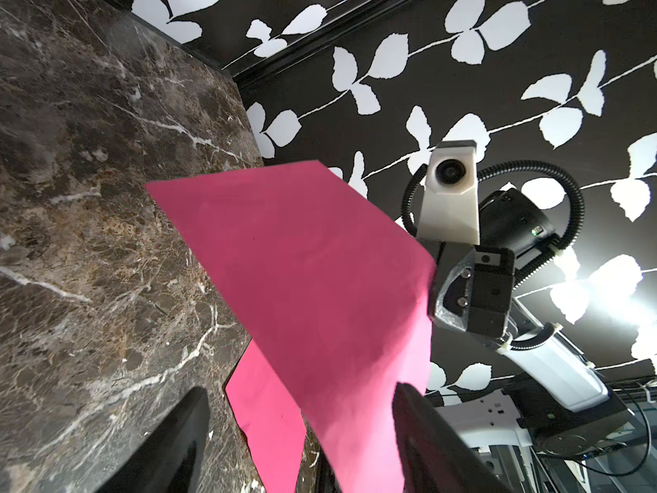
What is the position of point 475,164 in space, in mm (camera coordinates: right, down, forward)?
(103, -56, 210)

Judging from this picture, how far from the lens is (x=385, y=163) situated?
729mm

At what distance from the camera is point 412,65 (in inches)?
26.22

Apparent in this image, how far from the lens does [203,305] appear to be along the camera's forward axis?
1.037 ft

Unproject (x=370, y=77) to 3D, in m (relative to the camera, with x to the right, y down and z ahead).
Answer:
(0.099, -0.385, 0.680)

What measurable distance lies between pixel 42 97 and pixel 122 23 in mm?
181

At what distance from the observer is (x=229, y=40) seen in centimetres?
52.1

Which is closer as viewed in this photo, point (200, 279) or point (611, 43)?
point (200, 279)

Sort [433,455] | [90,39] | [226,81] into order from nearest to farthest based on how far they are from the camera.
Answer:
[433,455], [90,39], [226,81]

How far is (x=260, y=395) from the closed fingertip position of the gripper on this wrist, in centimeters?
33.3

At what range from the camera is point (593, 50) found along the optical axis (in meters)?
0.636

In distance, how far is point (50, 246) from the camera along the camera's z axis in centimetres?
17.3

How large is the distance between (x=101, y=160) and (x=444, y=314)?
30.7cm

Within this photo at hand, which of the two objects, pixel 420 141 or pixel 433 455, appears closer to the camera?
pixel 433 455

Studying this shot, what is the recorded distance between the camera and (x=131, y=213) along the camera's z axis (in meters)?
0.246

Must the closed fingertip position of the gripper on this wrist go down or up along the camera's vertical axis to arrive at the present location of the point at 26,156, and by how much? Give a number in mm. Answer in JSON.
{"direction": "up", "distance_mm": 108}

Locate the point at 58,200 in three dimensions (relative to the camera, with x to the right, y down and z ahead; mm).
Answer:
(-204, -32, 185)

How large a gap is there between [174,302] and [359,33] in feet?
2.273

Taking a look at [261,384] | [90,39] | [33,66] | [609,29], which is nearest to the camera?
[33,66]

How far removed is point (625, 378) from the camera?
815mm

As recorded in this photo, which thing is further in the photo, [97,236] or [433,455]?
[97,236]

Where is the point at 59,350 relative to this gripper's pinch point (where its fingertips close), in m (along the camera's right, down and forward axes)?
(-0.167, 0.017, 0.069)

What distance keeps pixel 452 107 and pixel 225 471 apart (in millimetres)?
772

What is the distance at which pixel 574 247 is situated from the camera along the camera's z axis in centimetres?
74.1

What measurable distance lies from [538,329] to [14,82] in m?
0.537

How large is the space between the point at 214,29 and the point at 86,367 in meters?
0.534

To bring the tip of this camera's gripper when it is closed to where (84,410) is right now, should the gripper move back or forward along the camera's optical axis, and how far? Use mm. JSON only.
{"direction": "forward", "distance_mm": 76}
